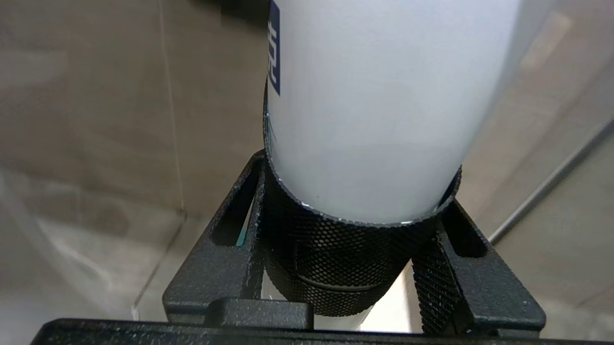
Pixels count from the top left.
**The spot at (180, 239) — depth?**
41.1 cm

**Given the spot at (95, 209) and the spot at (553, 127), return the one closer to the camera.**
The spot at (553, 127)

**Camera-to-spot at (189, 215) range?**
44.1 cm

**What distance is the spot at (547, 224) from the camera at?**
26.8 cm

**If I drew a straight line from the spot at (553, 127) to the spot at (496, 229), how long would it be?**
11.1 cm

**Estimate the camera's range to the spot at (536, 75).**
24.5 cm

**How far from the camera would you say the spot at (496, 229) is?**
31.3 cm

